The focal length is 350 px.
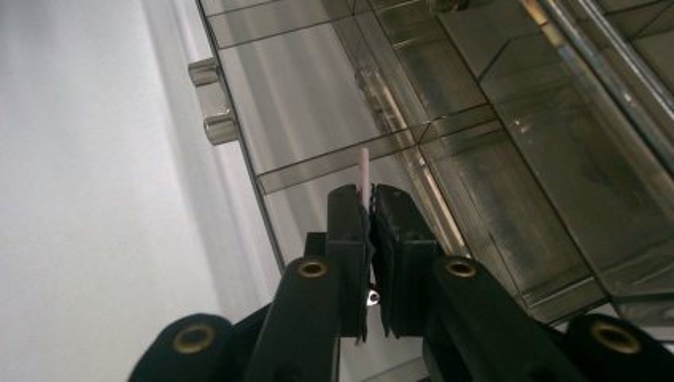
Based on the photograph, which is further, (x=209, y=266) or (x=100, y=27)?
(x=100, y=27)

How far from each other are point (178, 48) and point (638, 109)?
20.0 centimetres

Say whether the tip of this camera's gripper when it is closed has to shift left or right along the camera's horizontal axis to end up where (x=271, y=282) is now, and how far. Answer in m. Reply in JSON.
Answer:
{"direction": "left", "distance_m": 0.037}

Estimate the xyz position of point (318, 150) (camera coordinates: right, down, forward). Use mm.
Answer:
(-9, -20, 175)

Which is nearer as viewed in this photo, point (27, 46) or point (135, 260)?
point (135, 260)

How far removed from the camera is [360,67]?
18.7 centimetres

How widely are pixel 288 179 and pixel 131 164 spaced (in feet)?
0.242

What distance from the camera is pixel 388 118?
17.6cm

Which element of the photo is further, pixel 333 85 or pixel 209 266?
pixel 333 85

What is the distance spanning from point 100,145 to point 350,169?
0.120 meters

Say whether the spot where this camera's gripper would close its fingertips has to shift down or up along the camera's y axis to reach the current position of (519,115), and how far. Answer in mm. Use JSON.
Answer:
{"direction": "up", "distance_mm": 28}

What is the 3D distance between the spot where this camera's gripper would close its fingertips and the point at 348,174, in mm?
61

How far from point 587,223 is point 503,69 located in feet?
0.157

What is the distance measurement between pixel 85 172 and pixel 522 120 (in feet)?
0.588

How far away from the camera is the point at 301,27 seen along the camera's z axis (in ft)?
0.670

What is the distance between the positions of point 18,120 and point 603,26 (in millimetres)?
228

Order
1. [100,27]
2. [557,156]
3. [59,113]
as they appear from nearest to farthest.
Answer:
[557,156], [59,113], [100,27]

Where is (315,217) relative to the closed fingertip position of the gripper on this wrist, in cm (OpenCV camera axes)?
(-1.8, 0.6, 4.9)

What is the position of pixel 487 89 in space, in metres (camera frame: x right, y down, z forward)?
(0.047, -0.031, 0.107)

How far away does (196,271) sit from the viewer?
0.147 m

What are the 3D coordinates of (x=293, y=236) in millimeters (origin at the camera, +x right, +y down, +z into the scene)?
(-20, 21, 157)

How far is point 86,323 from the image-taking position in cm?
13.5

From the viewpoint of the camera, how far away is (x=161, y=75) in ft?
0.596

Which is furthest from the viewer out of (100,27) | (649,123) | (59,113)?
(100,27)

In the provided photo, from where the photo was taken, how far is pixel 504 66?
0.098m

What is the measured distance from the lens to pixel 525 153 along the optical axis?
0.101 metres

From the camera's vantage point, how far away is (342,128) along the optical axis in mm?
181
